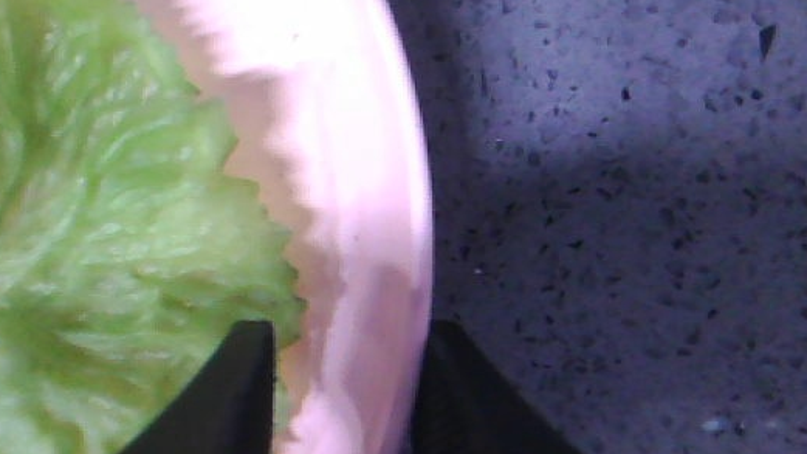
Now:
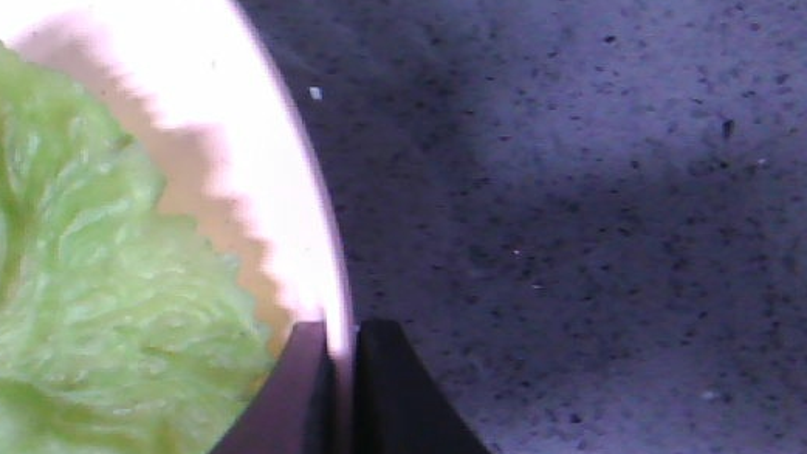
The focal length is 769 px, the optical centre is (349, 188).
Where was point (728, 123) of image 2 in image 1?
[766, 32]
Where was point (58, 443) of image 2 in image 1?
moved
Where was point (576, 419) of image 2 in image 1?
hidden
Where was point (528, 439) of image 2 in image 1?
out of view
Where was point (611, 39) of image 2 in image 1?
out of view
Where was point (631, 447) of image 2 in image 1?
out of view
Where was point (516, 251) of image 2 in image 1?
[449, 222]
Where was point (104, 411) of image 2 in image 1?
moved
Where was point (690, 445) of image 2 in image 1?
out of view
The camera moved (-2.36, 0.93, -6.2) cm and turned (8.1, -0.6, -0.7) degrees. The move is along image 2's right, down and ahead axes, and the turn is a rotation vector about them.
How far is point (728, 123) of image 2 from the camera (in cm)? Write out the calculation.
In image 1: (766, 32)
Lens distortion: small
Corrected for the turn = (766, 32) rotated by (-8.1, 0.6, 0.7) degrees = (770, 147)
Disparity in x = 770 - 728 = 42 px
Pixels from centre = 770 - 349 = 421 px
Depth = (focal length · move right - pixels from centre · move ahead) / disparity = (769 · (-2.36) - 421 · (-6.2)) / 42 = (-1814.84 - (-2610.2)) / 42 = 795.36 / 42 = 18.9 cm
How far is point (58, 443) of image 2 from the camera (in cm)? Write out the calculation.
In image 1: it moved, so can't triangulate
Depth ≈ 12.8 cm
